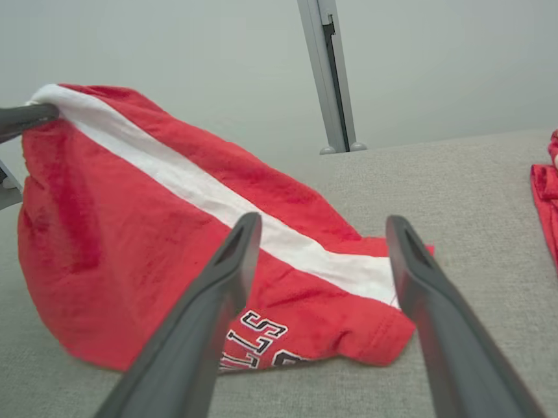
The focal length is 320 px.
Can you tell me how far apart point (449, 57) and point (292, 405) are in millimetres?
619

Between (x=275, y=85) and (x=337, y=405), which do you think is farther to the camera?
(x=275, y=85)

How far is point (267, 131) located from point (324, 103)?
0.481 feet

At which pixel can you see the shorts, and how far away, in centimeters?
(173, 235), 23.8 centimeters

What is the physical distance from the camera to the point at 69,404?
8.66 inches

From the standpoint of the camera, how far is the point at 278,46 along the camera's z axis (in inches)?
24.41

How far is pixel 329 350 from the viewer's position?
0.181 m

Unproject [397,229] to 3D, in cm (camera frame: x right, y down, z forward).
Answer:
(3.6, 0.6, 9.4)

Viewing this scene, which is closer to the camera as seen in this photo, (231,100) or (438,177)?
(438,177)

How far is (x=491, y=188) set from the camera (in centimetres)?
26.3

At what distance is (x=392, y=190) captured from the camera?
0.302m

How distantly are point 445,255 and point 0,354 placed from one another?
35.6 cm

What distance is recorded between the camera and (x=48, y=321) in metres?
0.242

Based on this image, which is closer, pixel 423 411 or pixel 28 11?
pixel 423 411

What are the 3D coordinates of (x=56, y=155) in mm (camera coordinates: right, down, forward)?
(-148, -36, 233)

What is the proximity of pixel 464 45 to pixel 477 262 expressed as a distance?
50.3 cm

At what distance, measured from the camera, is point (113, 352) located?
0.235 meters

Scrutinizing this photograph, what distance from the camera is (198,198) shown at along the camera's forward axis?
0.804ft
